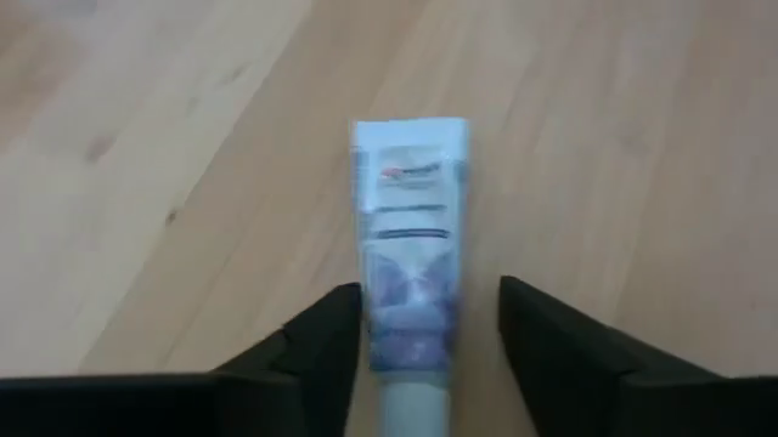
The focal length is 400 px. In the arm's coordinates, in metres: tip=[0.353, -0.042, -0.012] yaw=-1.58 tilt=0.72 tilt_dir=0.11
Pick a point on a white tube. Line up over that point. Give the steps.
White tube: at (409, 231)
Where the gripper would land: (428, 291)
Error right in the picture: about -0.004 m
Error up in the picture: about 0.011 m
Picture right, in the arm's axes = (cos(yaw), sin(yaw)) = (cos(-1.58), sin(-1.58)) = (-0.009, -1.000)
Picture up, in the arm's axes = (-sin(yaw), cos(yaw)) = (1.000, -0.009)
Move = error right * picture right + error up * picture up = -0.004 * (-0.009, -1.000) + 0.011 * (1.000, -0.009) = (0.011, 0.004) m
Goal = tip + move = (0.353, -0.042) + (0.011, 0.004) = (0.364, -0.038) m
Length of the move = sqrt(0.011^2 + 0.004^2) = 0.012 m
Lined up before the move (within 0.02 m)? 0.012 < 0.02, so yes
